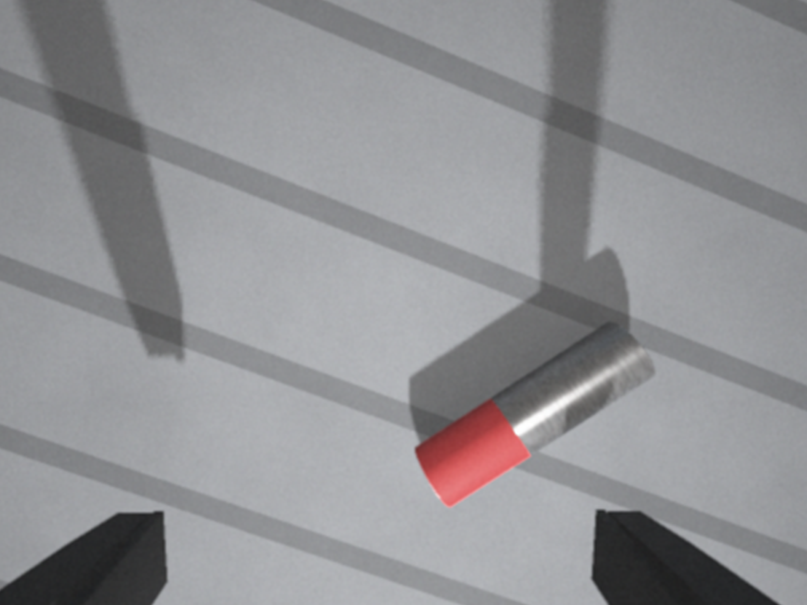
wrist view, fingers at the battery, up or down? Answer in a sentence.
For the jaws to point directly at the battery, the camera frame direction is up.
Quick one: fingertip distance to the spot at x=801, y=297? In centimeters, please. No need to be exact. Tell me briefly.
The spot at x=801, y=297 lies roughly 14 centimetres from the fingertips.
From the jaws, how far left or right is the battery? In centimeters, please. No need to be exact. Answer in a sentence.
The lateral move that lines the hand up with the battery is 4 centimetres right.
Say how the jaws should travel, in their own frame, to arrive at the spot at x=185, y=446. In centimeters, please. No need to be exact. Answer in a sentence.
Measured from the fingertips in the gripper frame, the spot at x=185, y=446 lies 6 centimetres left, 1 centimetre up and 3 centimetres forward.
